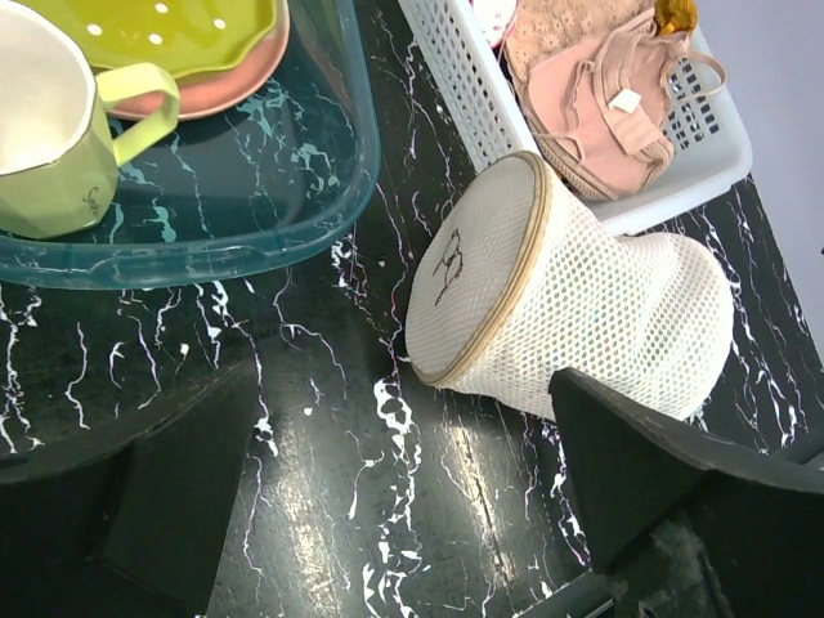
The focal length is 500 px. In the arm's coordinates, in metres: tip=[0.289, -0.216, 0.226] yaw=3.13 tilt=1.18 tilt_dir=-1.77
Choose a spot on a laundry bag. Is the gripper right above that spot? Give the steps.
Laundry bag: pixel (567, 303)
Spot straight below the gripper: (275, 418)
Error right in the picture ≈ 0.123 m
Error up in the picture ≈ 0.058 m
Picture right, in the arm's axes = (cos(yaw), sin(yaw)) = (cos(3.13), sin(3.13)) = (-1.000, 0.012)
Picture up, in the arm's axes = (-sin(yaw), cos(yaw)) = (-0.012, -1.000)
Move = error right × picture right + error up × picture up = 0.123 × (-1.000, 0.012) + 0.058 × (-0.012, -1.000) = (-0.124, -0.057) m
Target = tip + move = (0.289, -0.216) + (-0.124, -0.057) = (0.165, -0.273) m
Length of the move = √((-0.124)² + (-0.057)²) = 0.136 m
Lined up (within 0.02 m)? 0.136 ≥ 0.02, so no
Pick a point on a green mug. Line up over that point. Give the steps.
Green mug: pixel (52, 129)
Spot straight below the gripper: (275, 418)
Error right in the picture ≈ -0.125 m
Error up in the picture ≈ 0.111 m
Picture right, in the arm's axes = (cos(yaw), sin(yaw)) = (cos(3.13), sin(3.13)) = (-1.000, 0.012)
Picture up, in the arm's axes = (-sin(yaw), cos(yaw)) = (-0.012, -1.000)
Move = error right × picture right + error up × picture up = -0.125 × (-1.000, 0.012) + 0.111 × (-0.012, -1.000) = (0.124, -0.113) m
Target = tip + move = (0.289, -0.216) + (0.124, -0.113) = (0.413, -0.329) m
Length of the move = √(0.124² + (-0.113)²) = 0.168 m
Lined up before moving (within 0.02 m)? 0.168 ≥ 0.02, so no
